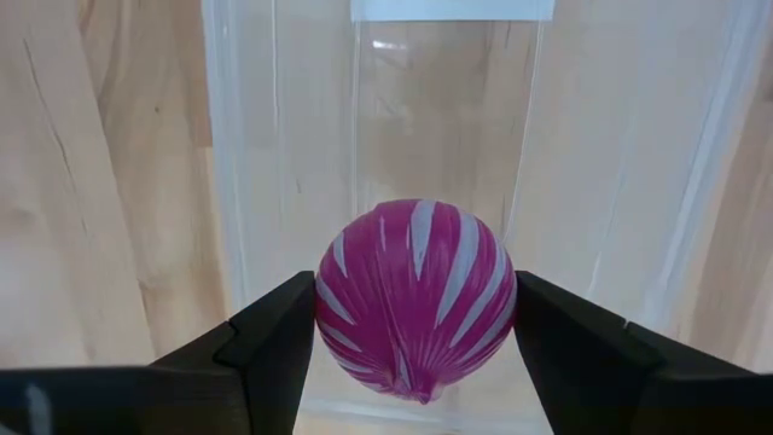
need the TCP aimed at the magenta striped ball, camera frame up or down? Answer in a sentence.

Seen from the hand camera, aiming at the magenta striped ball calls for a shift up.

